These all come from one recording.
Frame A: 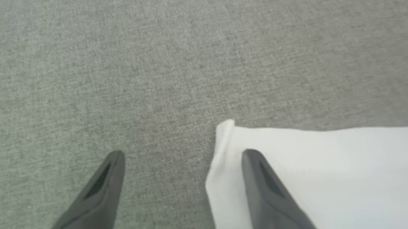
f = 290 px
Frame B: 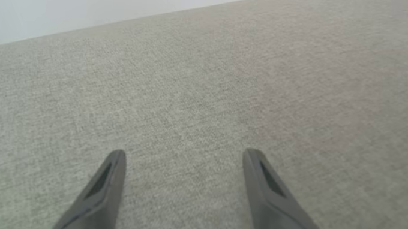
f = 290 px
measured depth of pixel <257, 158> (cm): 10.2
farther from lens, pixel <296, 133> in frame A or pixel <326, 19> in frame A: pixel <326, 19> in frame A
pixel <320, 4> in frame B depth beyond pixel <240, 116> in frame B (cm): 14.0
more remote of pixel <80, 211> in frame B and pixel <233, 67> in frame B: pixel <233, 67> in frame B
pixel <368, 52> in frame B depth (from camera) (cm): 19.6
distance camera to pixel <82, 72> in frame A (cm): 12.0
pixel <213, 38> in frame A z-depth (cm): 13.0
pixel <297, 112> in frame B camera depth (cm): 14.0
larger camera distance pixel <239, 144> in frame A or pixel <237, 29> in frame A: pixel <237, 29> in frame A
